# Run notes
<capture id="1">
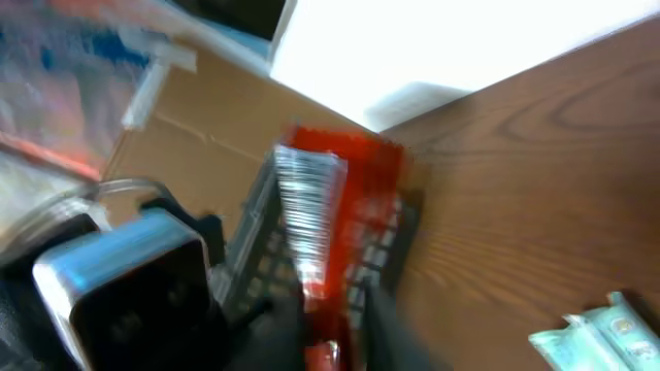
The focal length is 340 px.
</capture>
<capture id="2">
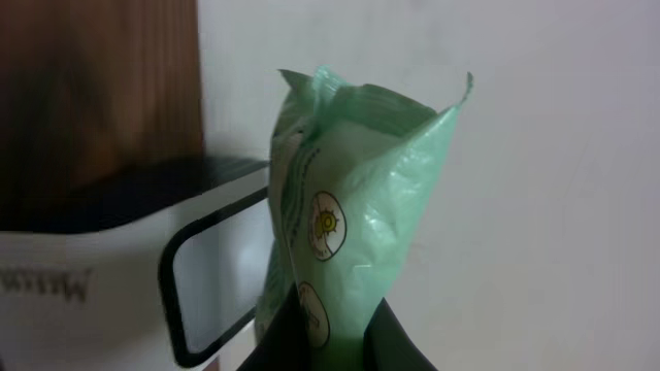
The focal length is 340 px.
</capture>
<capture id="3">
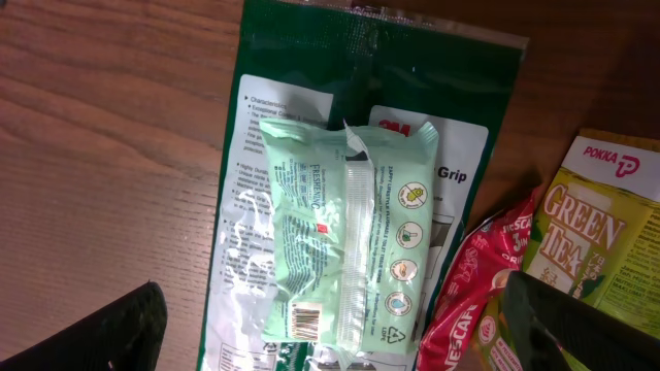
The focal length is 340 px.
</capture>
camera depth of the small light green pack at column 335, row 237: 6.0 in
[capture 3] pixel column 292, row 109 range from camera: 6.7 in
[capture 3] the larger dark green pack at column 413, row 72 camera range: 6.4 in
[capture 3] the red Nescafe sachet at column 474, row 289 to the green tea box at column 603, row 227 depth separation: 1.8 in
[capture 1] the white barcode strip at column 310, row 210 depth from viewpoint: 3.4 in
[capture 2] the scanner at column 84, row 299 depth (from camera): 4.5 in
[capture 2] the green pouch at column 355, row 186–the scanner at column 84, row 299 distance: 4.3 in
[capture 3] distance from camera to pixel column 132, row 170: 7.8 in
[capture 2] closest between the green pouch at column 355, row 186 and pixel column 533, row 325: the green pouch at column 355, row 186
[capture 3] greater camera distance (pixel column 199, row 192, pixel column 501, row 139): pixel column 199, row 192
